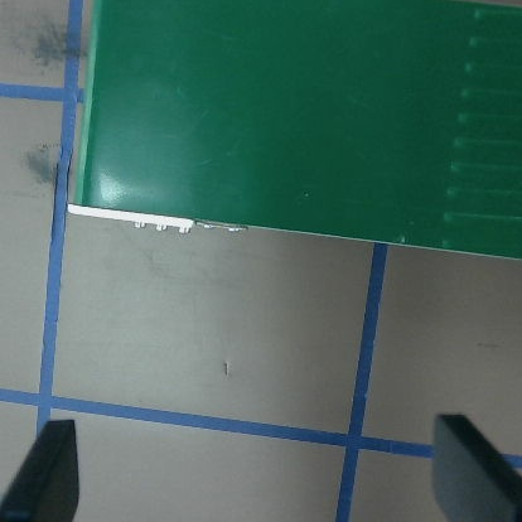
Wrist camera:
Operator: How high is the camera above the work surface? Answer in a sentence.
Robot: It's 0.432 m up.
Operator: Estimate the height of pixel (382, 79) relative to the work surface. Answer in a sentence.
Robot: Its height is 0.067 m.
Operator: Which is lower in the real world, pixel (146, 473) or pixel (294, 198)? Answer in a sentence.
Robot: Pixel (146, 473) is lower.
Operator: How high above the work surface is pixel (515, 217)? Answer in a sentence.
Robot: Its height is 0.066 m.
